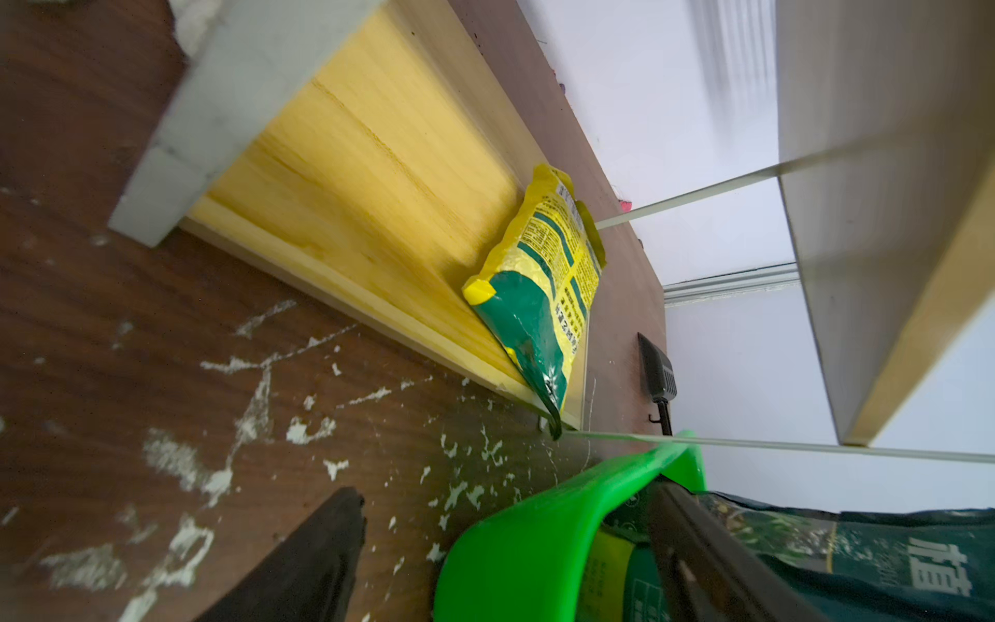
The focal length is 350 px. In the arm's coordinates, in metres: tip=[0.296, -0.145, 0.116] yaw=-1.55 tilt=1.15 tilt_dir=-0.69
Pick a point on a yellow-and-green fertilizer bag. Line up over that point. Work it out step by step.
Yellow-and-green fertilizer bag: at (530, 294)
Spot straight below the gripper: (307, 473)
Error right in the image ≈ 0.079 m
Error up in the image ≈ 0.084 m
Image right, in the arm's axes = (cos(yaw), sin(yaw)) = (cos(-1.55), sin(-1.55)) = (0.021, -1.000)
Image up, in the arm's axes = (-sin(yaw), cos(yaw)) = (1.000, 0.021)
Move = error right × image right + error up × image up = 0.079 × (0.021, -1.000) + 0.084 × (1.000, 0.021) = (0.086, -0.077) m
Target = tip + move = (0.296, -0.145) + (0.086, -0.077) = (0.382, -0.222) m
Distance to move = √(0.086² + (-0.077)²) = 0.115 m
Lined up already (within 0.02 m)? 0.115 ≥ 0.02, so no
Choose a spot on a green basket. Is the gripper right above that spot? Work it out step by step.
Green basket: at (513, 571)
Spot straight below the gripper: (307, 473)
Error right in the image ≈ 0.060 m
Error up in the image ≈ -0.038 m
Image right, in the arm's axes = (cos(yaw), sin(yaw)) = (cos(-1.55), sin(-1.55)) = (0.021, -1.000)
Image up, in the arm's axes = (-sin(yaw), cos(yaw)) = (1.000, 0.021)
Move = error right × image right + error up × image up = 0.060 × (0.021, -1.000) + (-0.038) × (1.000, 0.021) = (-0.037, -0.061) m
Target = tip + move = (0.296, -0.145) + (-0.037, -0.061) = (0.259, -0.206) m
Distance to move = √((-0.037)² + (-0.061)²) = 0.071 m
Lined up (within 0.02 m)? 0.071 ≥ 0.02, so no
